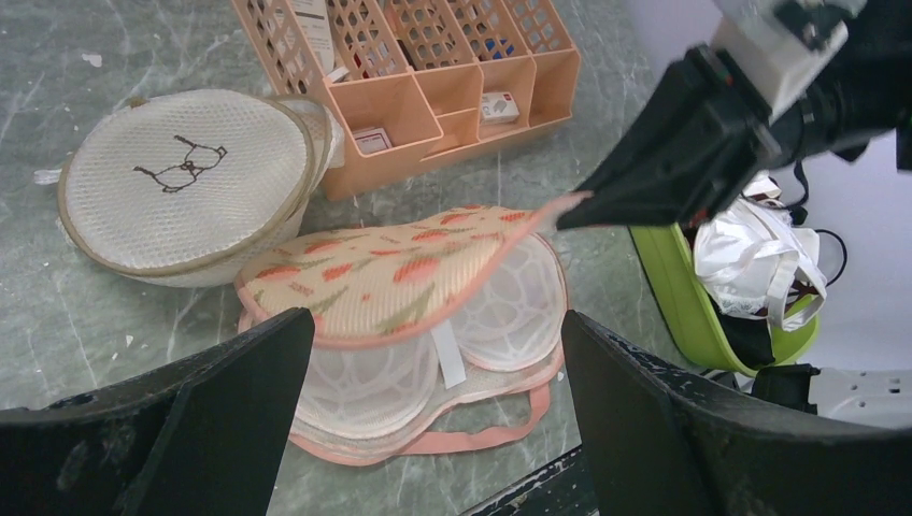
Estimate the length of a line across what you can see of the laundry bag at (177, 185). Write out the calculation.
True span ≈ 15.8 cm
Edges: (61, 175), (307, 198)
Span in pixels = √((307 − 61)² + (198 − 175)²) = 247 px
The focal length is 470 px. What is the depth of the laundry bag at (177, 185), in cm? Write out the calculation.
Distance from the camera = focal length × true span ÷ span in pixels = 470 × 15.8 ÷ 247 = 30.1 cm
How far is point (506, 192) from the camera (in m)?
0.538
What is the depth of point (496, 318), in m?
0.465
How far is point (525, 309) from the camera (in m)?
0.474
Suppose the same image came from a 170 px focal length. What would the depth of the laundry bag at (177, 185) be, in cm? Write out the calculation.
Distance from the camera = focal length × true span ÷ span in pixels = 170 × 15.8 ÷ 247 = 10.9 cm
